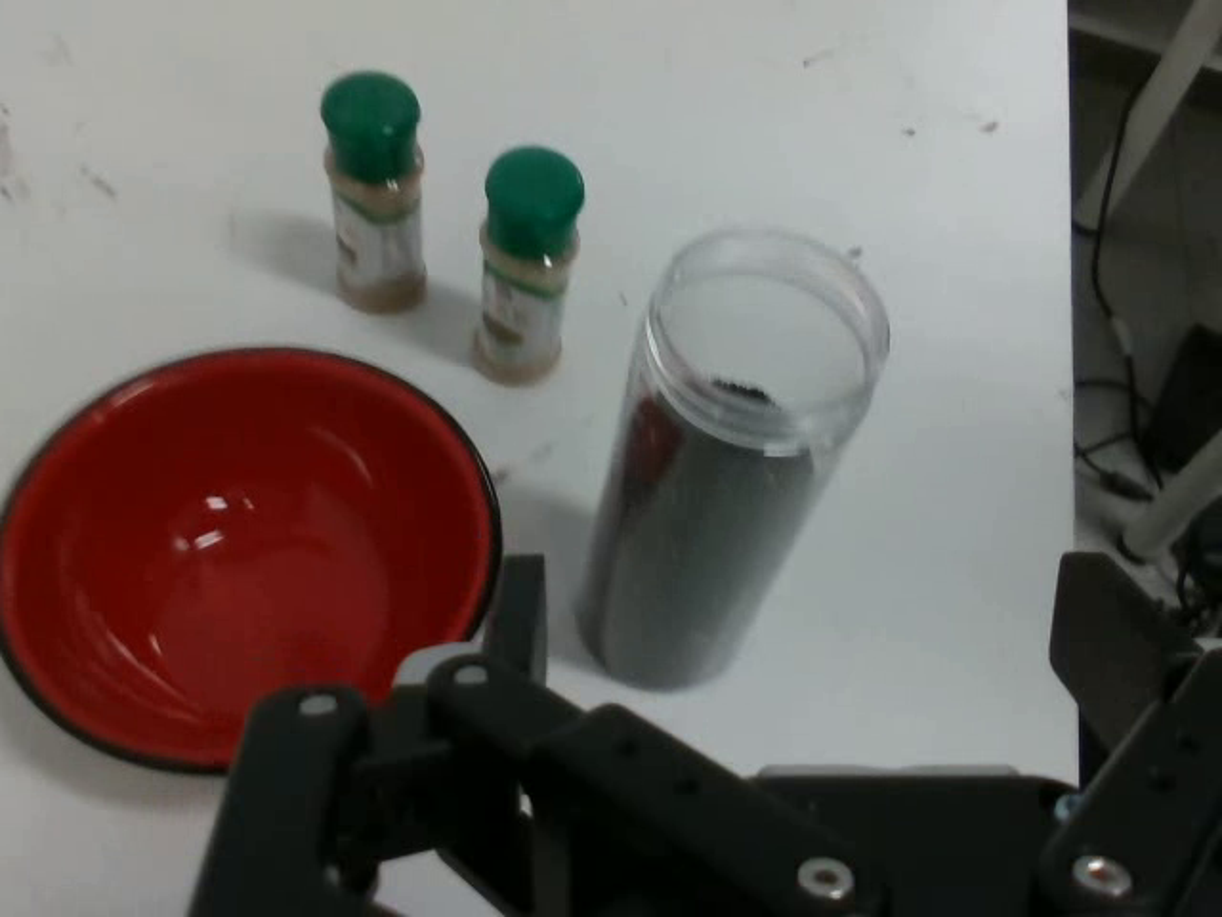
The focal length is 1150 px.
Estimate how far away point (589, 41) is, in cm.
62.3
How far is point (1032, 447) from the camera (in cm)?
50.8
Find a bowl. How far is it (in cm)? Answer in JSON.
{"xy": [239, 543], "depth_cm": 42.9}
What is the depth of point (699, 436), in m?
0.293
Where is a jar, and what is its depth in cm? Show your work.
Location: (734, 461)
Edge pixels: (619, 425), (818, 496)
Apparent span = √((818 - 619)² + (496 - 425)²) = 211 px
Actual span ≈ 5.9 cm
Distance from the camera = focal length · actual span / apparent span = 1150 · 5.9 / 211 = 32.2 cm
